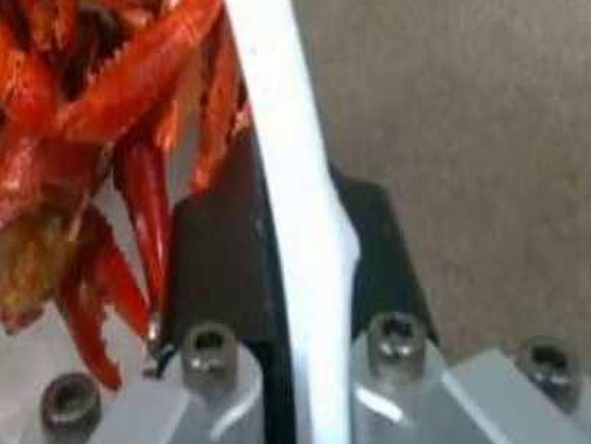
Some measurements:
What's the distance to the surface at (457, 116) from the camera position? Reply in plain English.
The depth of the surface at (457, 116) is 29.7 in.
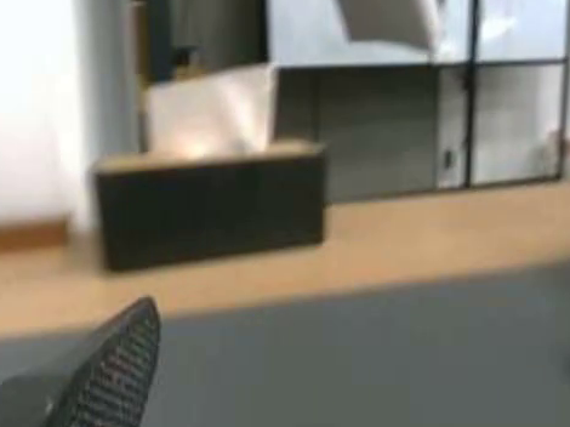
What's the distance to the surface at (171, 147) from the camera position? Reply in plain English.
The depth of the surface at (171, 147) is 23.7 in.
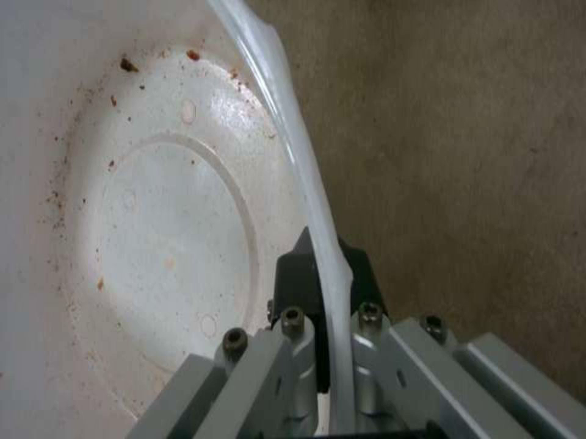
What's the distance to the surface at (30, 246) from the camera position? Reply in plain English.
The depth of the surface at (30, 246) is 7.7 in.
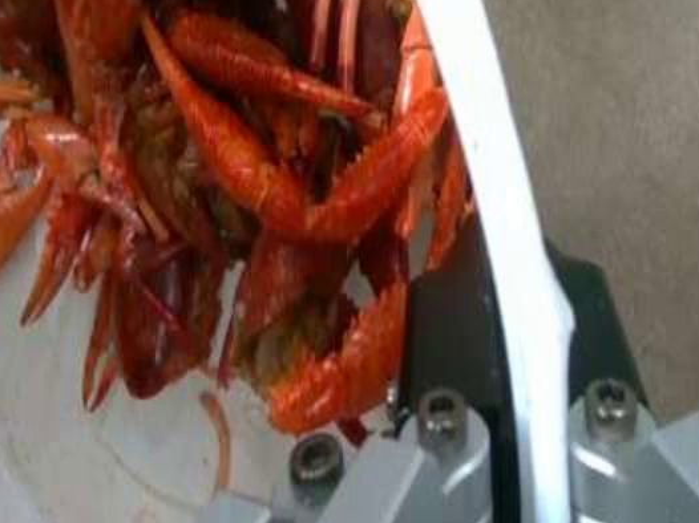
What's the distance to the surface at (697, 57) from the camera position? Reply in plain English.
The depth of the surface at (697, 57) is 24.9 in.
